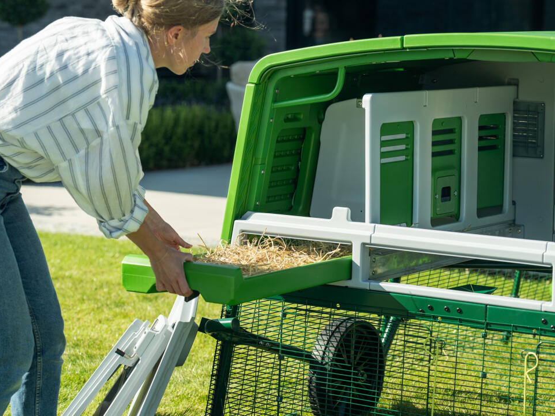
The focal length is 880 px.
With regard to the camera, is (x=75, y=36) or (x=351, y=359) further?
(x=351, y=359)

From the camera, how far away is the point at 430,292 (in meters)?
2.67

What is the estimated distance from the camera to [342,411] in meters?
3.00

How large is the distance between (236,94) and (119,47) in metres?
7.79

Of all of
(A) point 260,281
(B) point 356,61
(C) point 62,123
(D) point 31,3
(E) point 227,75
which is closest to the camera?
(C) point 62,123

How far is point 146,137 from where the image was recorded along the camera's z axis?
9.79 metres

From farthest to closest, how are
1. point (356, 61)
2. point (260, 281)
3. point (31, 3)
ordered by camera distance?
point (31, 3)
point (356, 61)
point (260, 281)

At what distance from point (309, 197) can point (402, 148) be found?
0.48m

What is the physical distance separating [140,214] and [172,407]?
141 cm

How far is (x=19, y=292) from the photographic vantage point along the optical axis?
2160mm

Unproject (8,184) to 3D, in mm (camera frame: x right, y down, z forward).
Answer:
(-655, -57, 2148)

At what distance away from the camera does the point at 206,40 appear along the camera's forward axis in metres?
2.28

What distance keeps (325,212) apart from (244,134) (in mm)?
588

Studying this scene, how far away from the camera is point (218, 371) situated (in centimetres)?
290

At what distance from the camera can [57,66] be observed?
2051 millimetres

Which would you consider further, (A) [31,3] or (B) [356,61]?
(A) [31,3]

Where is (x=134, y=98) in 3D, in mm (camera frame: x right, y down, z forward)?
(-332, -254, 2048)

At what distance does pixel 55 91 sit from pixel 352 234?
1081 millimetres

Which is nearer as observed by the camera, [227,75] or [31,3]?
[31,3]

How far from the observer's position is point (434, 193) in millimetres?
3189

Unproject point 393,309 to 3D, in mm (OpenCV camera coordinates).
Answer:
(361, 317, 2735)

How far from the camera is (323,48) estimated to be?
9.18ft

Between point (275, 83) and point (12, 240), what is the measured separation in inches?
41.5
